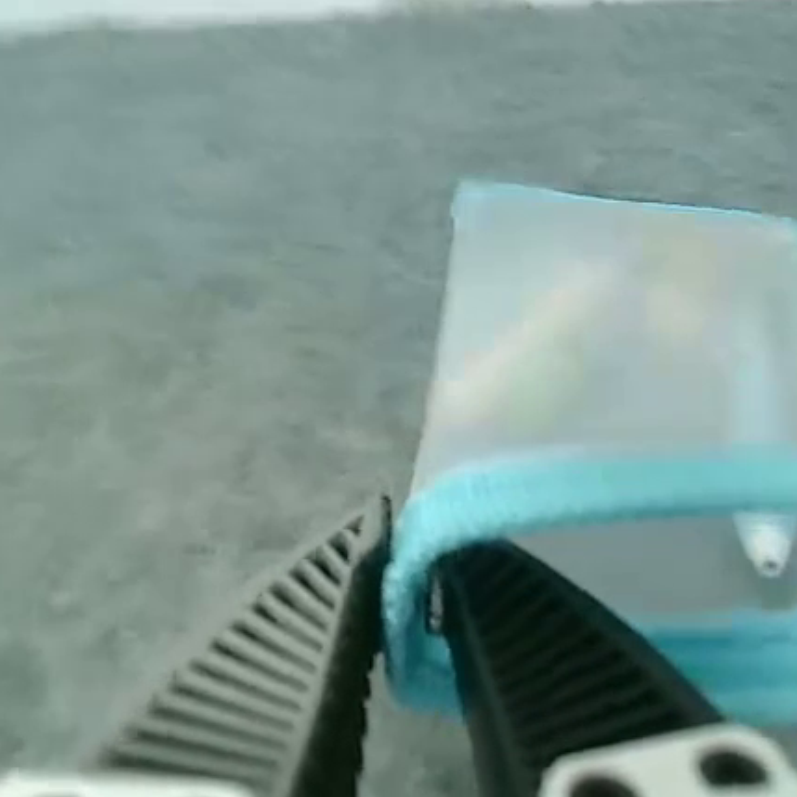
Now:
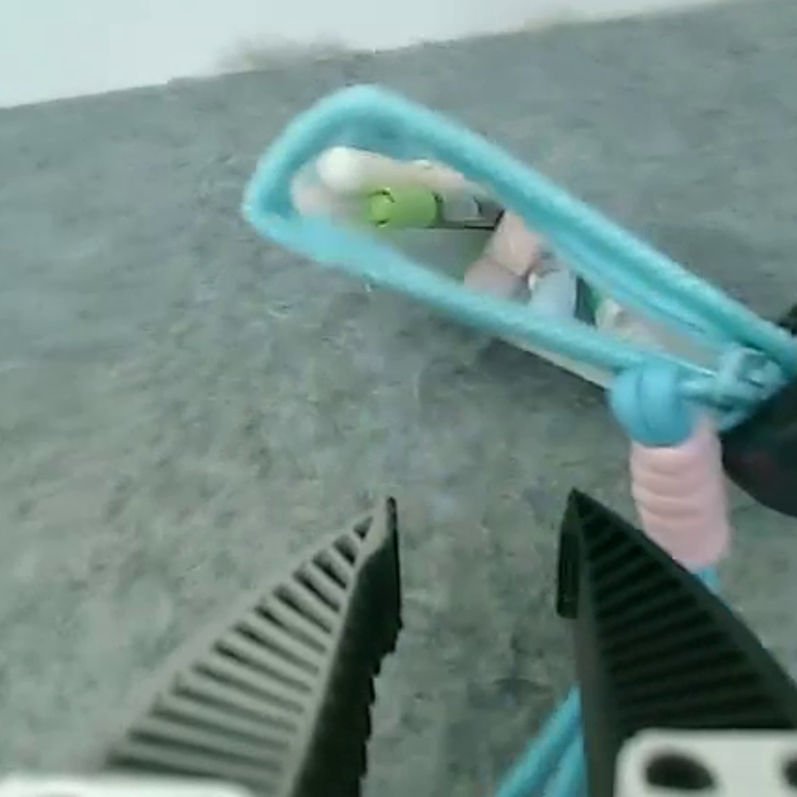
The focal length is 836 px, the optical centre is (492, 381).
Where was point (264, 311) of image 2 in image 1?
[409, 269]
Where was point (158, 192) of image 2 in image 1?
[309, 129]
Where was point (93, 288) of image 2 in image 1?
[236, 222]
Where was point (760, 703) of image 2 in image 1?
on the gripper
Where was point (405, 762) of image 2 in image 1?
hidden
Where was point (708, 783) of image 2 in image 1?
on the gripper
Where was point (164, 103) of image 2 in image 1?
[322, 35]
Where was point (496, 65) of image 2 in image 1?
[675, 33]
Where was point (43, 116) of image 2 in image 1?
[199, 35]
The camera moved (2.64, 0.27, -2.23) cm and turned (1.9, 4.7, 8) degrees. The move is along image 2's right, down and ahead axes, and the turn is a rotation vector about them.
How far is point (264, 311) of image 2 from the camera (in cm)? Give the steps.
Match in image 1: (409, 269)
Lens distortion: small
With the camera's turn undone = (409, 269) rotated by (-1.9, -4.7, -8) degrees = (327, 313)
Shift in x = 327 - 264 = 63 px
Pixels from centre = 327 - 492 = -165 px
Depth = (focal length * move right - pixels from centre * move ahead) / shift = (836 * 2.64 - (-165) * (-2.23)) / 63 = (2207.04 - 367.95) / 63 = 1839.09 / 63 = 29.2 cm
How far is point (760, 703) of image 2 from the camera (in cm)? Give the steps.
Match in image 1: it moves with the camera, so can't triangulate
Depth ~ 8.5 cm
